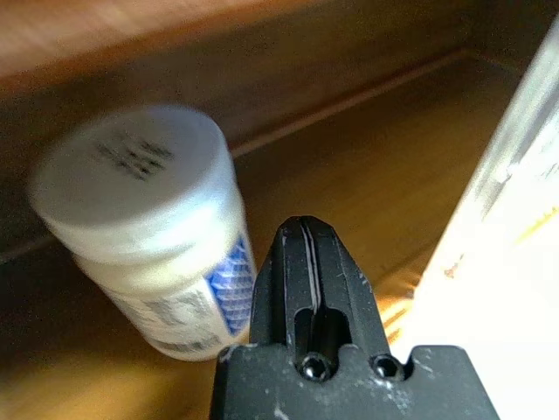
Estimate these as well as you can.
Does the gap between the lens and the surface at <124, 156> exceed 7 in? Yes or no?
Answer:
no
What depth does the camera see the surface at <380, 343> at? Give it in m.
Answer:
The camera is 0.07 m from the surface at <380, 343>.
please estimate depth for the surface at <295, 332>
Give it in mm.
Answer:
That's 70 mm.
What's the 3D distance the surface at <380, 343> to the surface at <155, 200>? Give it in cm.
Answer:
About 6 cm apart.
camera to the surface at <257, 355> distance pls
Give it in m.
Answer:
The camera is 0.06 m from the surface at <257, 355>.
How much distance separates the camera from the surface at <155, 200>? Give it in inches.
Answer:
Roughly 4 in.
